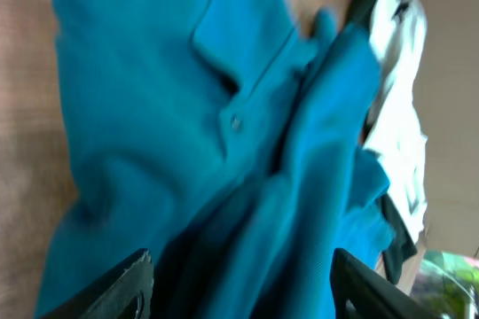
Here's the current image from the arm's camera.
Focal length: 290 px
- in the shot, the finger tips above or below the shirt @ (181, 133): Below
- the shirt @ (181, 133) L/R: Left
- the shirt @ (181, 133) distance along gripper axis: 7.0 cm
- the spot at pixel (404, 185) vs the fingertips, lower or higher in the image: Higher
